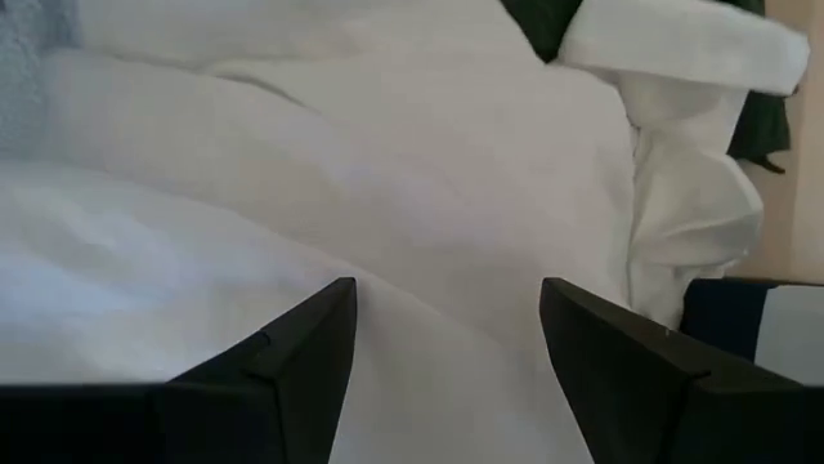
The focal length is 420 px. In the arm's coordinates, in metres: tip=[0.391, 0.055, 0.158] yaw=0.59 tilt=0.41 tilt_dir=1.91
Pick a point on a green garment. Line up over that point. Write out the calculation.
Green garment: at (751, 147)
Where the gripper would land: (436, 294)
Gap right in the picture ≈ 0.226 m
Gap up in the picture ≈ 0.082 m
Picture right, in the arm's axes = (cos(yaw), sin(yaw)) = (cos(0.59), sin(0.59)) = (0.831, 0.556)
Picture up, in the arm's axes = (-sin(yaw), cos(yaw)) = (-0.556, 0.831)
Move = gap right × picture right + gap up × picture up = 0.226 × (0.831, 0.556) + 0.082 × (-0.556, 0.831) = (0.142, 0.194) m
Target = tip + move = (0.391, 0.055) + (0.142, 0.194) = (0.533, 0.249) m
Distance to move = √(0.142² + 0.194²) = 0.240 m
Lined up before the move (within 0.02 m)? 0.240 ≥ 0.02, so no
